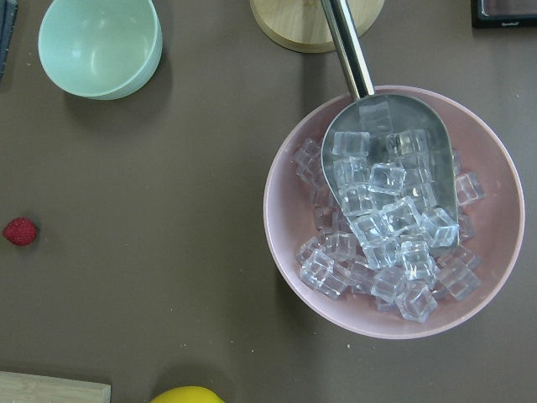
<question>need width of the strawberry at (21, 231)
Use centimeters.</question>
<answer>3.2 cm</answer>
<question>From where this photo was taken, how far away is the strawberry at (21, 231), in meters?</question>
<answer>0.428 m</answer>
